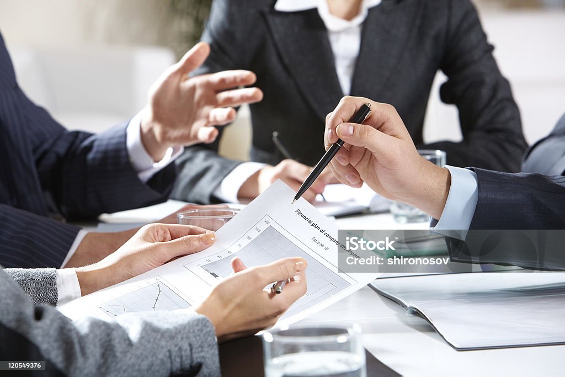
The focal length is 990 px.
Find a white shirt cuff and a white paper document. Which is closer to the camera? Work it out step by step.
White shirt cuff: pixel (142, 154), depth ≈ 137.4 cm
White paper document: pixel (253, 249), depth ≈ 95.9 cm
Depths: 95.9 < 137.4
Closer to the camera: white paper document
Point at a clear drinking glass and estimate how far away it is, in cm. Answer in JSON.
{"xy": [410, 211], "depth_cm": 126.5}
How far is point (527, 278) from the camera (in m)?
1.033
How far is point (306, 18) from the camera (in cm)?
171.4
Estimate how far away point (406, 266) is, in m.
1.060
